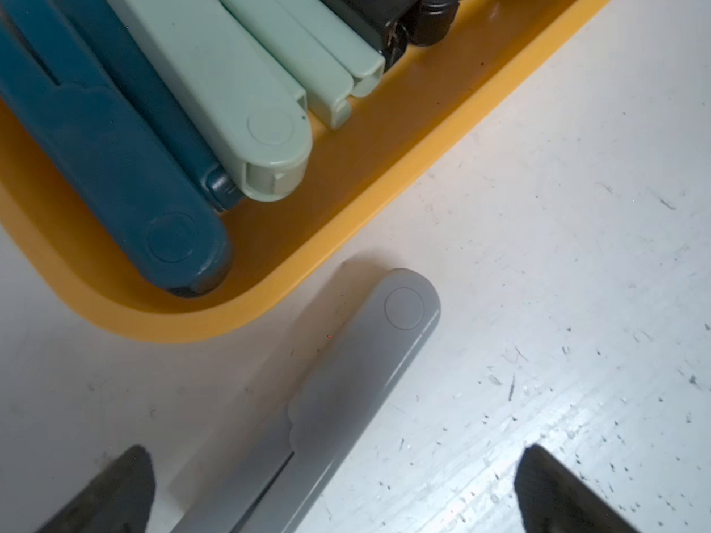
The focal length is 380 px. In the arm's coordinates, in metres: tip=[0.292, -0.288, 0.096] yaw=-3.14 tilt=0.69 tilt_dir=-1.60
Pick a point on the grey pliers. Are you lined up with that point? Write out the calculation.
Grey pliers: pixel (322, 414)
Where the gripper would land if lowered straight down: (330, 417)
Offset right in the picture ~ -0.003 m
Offset up in the picture ~ 0.001 m
Picture right, in the arm's axes = (cos(yaw), sin(yaw)) = (cos(-3.14), sin(-3.14)) = (-1.000, -0.002)
Picture up, in the arm's axes = (-sin(yaw), cos(yaw)) = (0.002, -1.000)
Move = offset right * picture right + offset up * picture up = -0.003 * (-1.000, -0.002) + 0.001 * (0.002, -1.000) = (0.003, -0.001) m
Goal = tip + move = (0.292, -0.288) + (0.003, -0.001) = (0.295, -0.289) m
Length of the move = sqrt(0.003**2 + (-0.001)**2) = 0.003 m
Lined up (within 0.02 m)? 0.003 < 0.02, so yes
